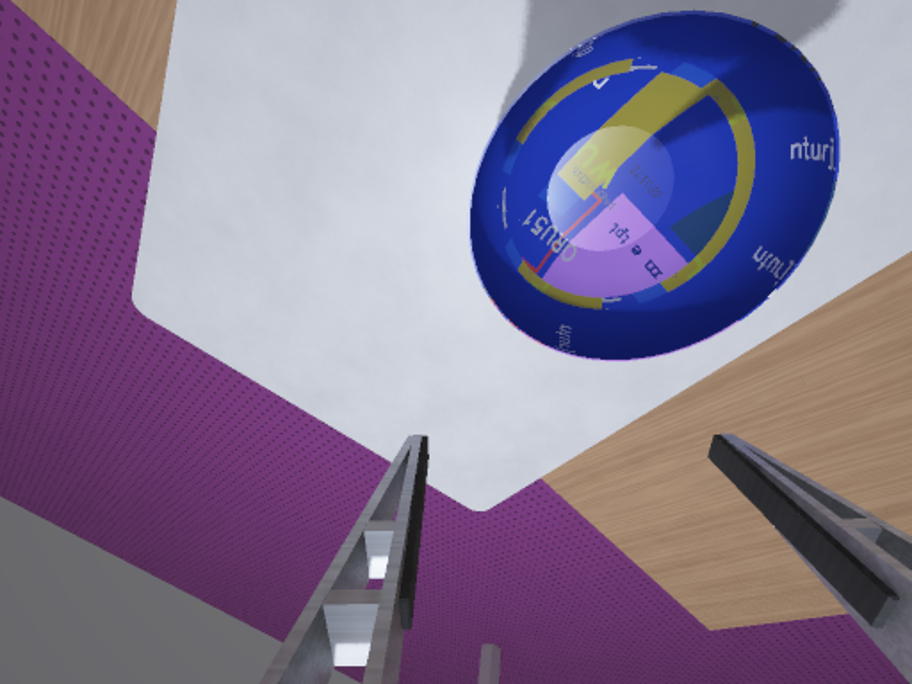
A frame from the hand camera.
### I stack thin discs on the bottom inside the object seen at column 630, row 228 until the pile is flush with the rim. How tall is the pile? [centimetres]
6.6

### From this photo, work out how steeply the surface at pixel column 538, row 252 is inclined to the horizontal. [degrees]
41

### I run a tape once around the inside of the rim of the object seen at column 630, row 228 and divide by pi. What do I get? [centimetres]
14.3

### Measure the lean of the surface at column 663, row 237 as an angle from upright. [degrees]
55

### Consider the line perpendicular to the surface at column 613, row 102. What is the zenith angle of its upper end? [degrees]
37

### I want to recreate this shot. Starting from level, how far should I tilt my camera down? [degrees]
55

